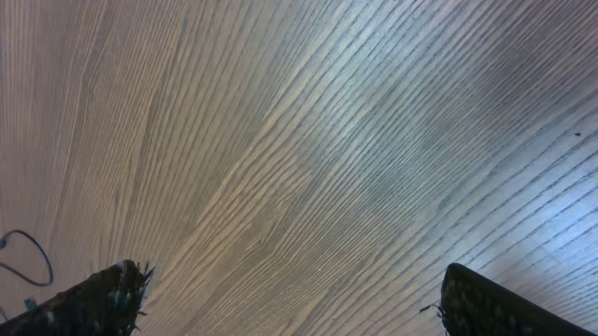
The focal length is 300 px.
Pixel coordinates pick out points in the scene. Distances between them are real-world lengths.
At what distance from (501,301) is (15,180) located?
2.296ft

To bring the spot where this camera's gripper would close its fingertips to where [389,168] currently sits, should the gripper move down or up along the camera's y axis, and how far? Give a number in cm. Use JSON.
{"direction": "up", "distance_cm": 3.3}

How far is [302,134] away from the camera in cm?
28.1

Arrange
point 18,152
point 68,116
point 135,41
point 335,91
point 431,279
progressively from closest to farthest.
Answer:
point 335,91, point 431,279, point 135,41, point 68,116, point 18,152

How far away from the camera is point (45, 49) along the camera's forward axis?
38.1cm

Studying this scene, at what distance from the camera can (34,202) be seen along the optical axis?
1.707 ft

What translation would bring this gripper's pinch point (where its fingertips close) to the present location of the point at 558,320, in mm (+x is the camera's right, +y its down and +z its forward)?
(54, -3, -32)

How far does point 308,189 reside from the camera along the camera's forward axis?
0.297 m

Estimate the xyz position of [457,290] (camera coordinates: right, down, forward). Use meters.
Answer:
(0.047, 0.036, 0.088)

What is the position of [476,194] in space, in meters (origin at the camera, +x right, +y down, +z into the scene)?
(0.142, 0.022, 0.239)

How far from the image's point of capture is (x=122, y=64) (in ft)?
1.115

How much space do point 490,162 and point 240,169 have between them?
0.227 meters

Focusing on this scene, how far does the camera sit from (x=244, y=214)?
34.0 centimetres

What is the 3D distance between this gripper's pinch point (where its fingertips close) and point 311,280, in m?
0.256

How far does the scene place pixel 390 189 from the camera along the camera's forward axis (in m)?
0.265

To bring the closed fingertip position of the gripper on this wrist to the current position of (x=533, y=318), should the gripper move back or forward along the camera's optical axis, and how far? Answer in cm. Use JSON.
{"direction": "back", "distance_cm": 3.2}

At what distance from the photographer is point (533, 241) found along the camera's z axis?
0.233 m

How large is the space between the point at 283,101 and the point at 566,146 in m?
0.215

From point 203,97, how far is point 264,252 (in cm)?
18.3

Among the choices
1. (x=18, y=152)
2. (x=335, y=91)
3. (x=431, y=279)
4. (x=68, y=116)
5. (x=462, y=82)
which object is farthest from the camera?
(x=18, y=152)

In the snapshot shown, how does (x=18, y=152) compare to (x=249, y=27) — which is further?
(x=18, y=152)

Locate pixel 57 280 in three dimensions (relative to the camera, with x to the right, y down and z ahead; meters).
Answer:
(-0.466, 0.222, 0.586)

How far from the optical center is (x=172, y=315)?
0.466m

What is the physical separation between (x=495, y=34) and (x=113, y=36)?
0.364 metres

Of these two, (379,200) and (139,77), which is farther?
(139,77)

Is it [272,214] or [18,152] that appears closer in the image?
[272,214]

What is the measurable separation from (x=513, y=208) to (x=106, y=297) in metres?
0.265
